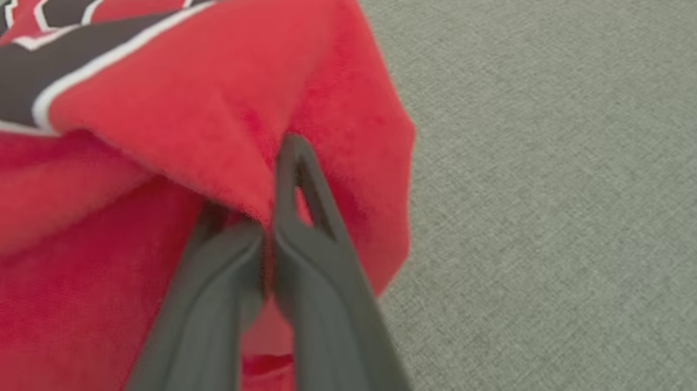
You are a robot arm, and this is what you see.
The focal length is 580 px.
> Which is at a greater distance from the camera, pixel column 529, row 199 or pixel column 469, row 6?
pixel column 469, row 6
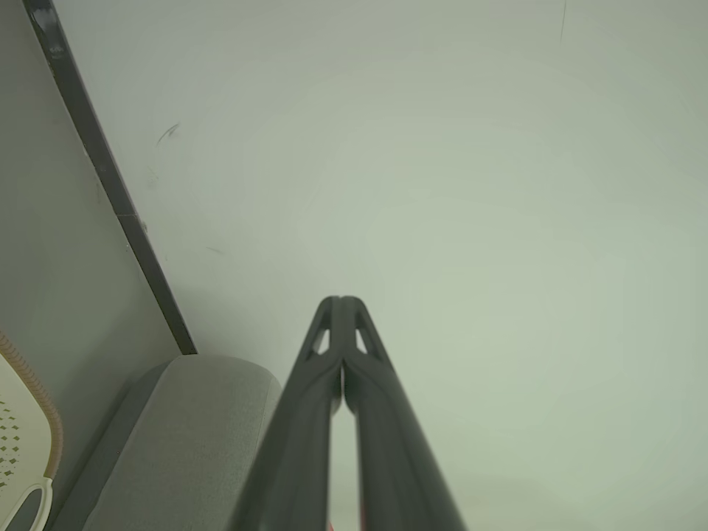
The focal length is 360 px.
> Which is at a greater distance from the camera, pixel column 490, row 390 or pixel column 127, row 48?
pixel column 490, row 390
